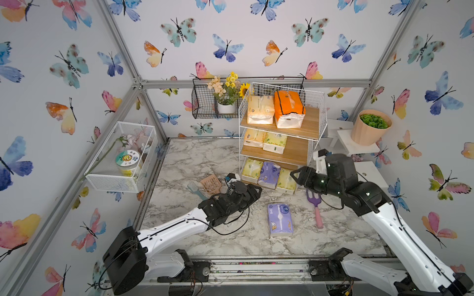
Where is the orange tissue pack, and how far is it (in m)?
(289, 111), 0.656 m
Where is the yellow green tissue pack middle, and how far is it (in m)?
(272, 142), 0.800 m
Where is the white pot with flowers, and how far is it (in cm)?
(229, 90), 86.7 cm
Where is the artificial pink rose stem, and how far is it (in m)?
(128, 140), 0.765 m
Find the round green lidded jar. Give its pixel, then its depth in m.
(127, 161), 0.658 m
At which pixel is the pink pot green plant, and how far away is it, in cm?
(370, 126), 78.8 cm
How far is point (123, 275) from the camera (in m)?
0.398
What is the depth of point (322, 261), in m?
0.770
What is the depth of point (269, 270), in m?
0.766
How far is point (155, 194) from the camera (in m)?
0.984
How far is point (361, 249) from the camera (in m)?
0.803
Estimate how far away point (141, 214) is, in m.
0.959
